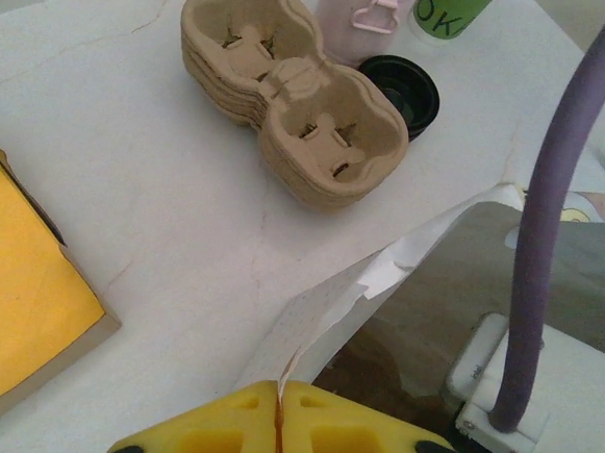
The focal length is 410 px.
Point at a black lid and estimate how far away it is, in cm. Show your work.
Location: (407, 85)
Opposite edges: (381, 55), (430, 122)
Size in pixels = √((430 − 381)² + (122 − 55)²) = 83 px
Real size ≈ 8.5 cm
Depth = focal length × real size ÷ size in pixels = 410 × 8.5 ÷ 83 = 42.0 cm
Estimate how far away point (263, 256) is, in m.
0.364
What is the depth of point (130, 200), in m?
0.356
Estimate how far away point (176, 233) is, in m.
0.354
